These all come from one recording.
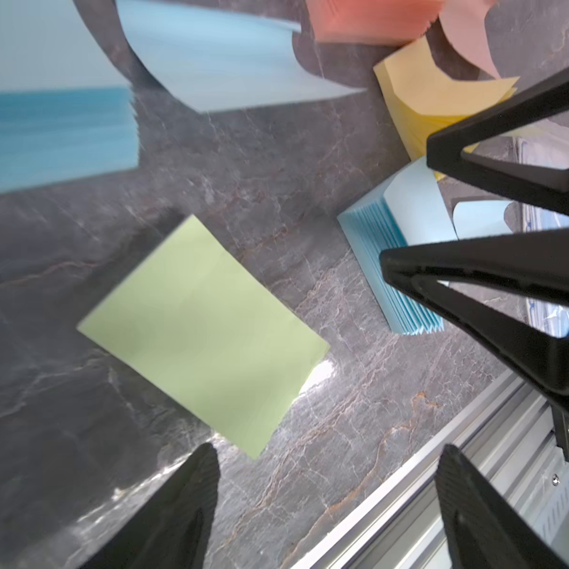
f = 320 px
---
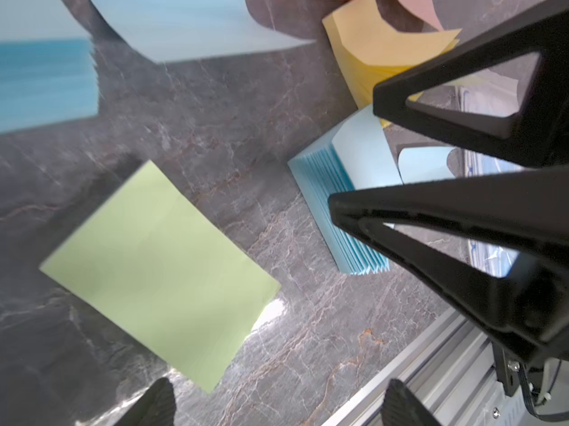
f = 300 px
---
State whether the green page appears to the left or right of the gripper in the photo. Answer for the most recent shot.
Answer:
Left
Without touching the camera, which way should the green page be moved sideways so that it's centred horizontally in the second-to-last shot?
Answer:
Right
